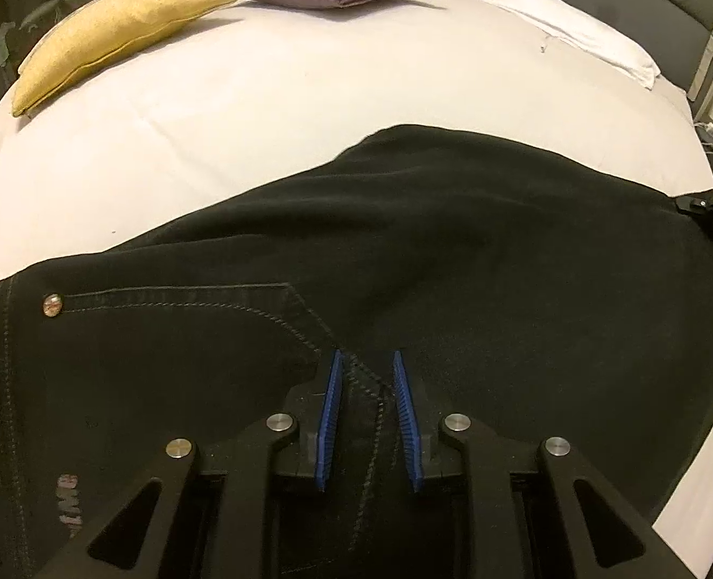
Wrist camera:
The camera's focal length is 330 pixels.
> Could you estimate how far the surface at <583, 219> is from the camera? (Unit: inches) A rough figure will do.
That's 6 inches.
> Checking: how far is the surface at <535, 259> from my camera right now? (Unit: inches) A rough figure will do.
I'd say 6 inches.
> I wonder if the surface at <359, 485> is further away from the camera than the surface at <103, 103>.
no
